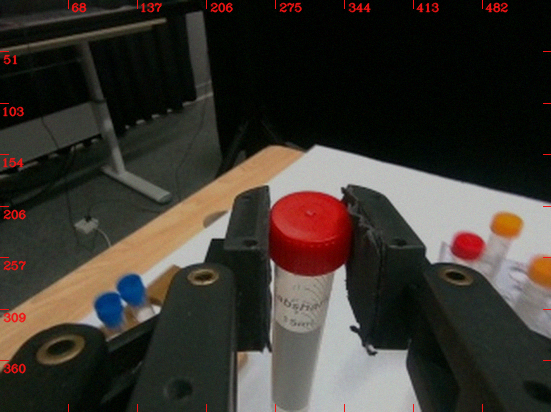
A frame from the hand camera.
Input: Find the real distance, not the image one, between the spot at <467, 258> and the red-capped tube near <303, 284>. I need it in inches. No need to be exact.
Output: 8 in
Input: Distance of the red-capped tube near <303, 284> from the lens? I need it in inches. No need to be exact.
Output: 3 in
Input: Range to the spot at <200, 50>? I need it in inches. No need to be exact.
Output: 103 in
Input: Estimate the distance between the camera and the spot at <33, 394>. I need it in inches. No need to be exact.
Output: 2 in
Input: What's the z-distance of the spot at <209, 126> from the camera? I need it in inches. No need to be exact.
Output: 93 in
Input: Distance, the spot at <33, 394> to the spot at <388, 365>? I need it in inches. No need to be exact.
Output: 13 in
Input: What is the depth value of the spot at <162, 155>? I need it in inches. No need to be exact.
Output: 80 in
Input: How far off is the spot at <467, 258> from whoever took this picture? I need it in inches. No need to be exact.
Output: 10 in
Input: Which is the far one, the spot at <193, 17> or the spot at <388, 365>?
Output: The spot at <193, 17>
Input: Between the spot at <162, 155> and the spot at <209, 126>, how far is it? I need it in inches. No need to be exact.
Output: 17 in
